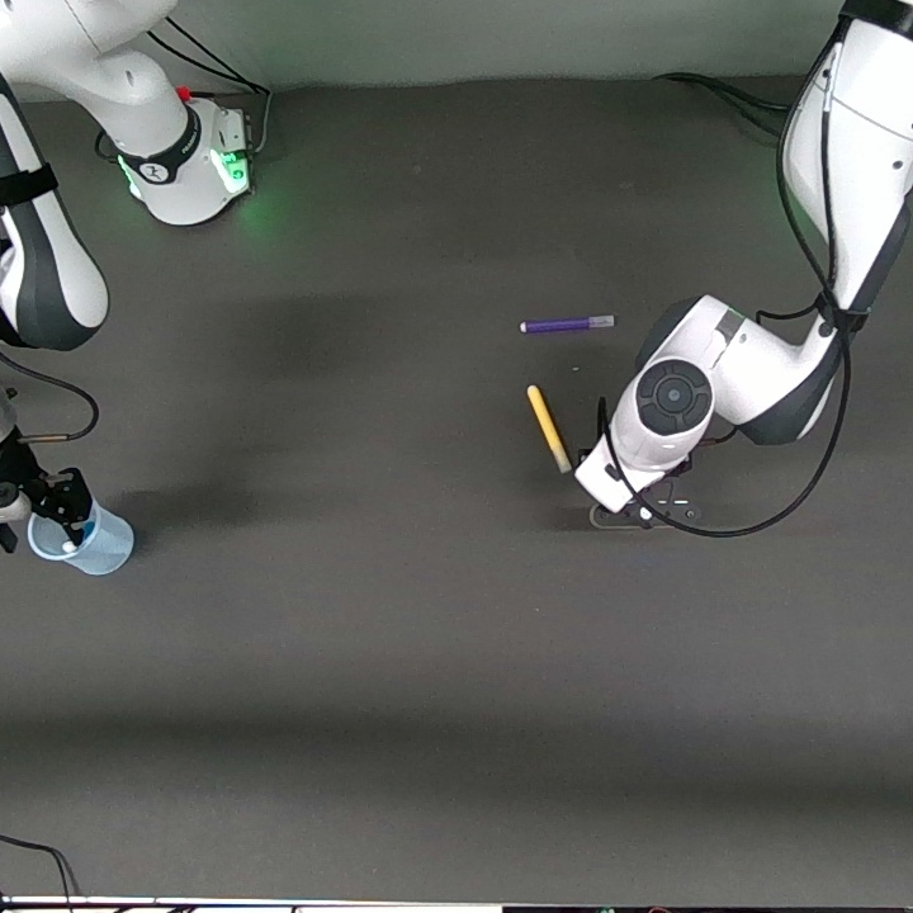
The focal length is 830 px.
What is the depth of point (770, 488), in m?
1.083
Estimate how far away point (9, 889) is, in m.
0.954
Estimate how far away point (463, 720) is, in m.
1.000
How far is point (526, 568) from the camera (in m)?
1.064
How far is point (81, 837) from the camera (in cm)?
96.9
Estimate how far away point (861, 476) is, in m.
1.084
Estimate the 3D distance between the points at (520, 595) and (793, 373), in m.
0.452
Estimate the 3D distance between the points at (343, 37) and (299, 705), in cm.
98.4
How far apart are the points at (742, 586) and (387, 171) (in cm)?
81.1
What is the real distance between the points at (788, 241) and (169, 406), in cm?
92.1
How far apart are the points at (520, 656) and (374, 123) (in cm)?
86.1
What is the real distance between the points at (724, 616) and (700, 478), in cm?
18.2
